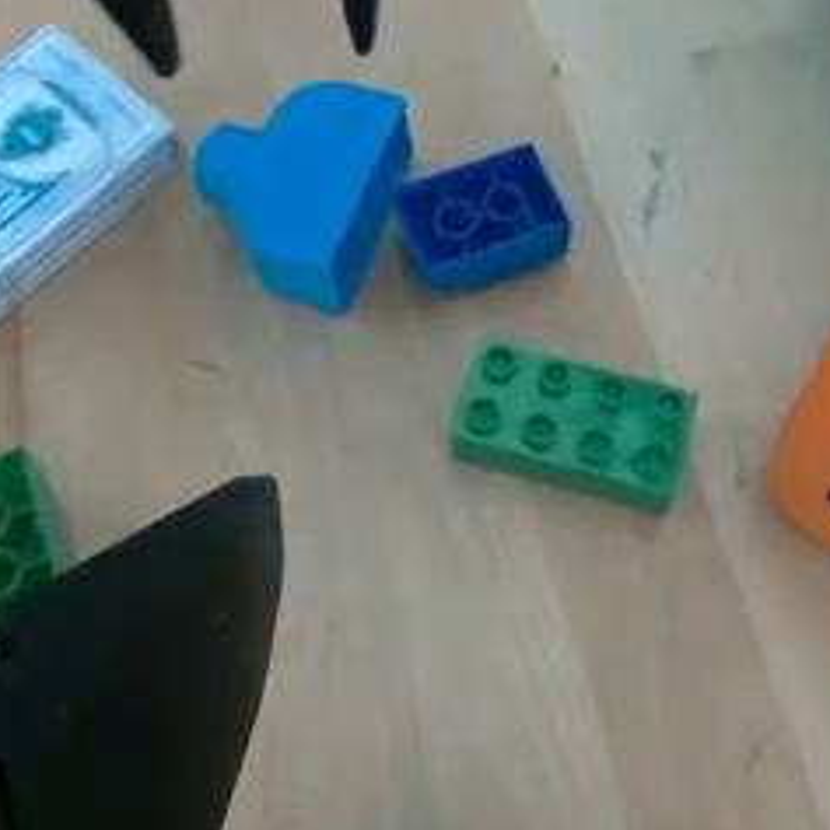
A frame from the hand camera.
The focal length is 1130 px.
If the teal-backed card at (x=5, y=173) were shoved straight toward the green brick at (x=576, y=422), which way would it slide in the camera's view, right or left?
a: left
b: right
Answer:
b
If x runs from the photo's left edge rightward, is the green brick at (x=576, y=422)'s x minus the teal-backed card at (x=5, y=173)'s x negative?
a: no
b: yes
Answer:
a
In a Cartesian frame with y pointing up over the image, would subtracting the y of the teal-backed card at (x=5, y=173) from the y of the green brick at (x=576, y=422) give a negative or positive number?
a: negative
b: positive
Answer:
a
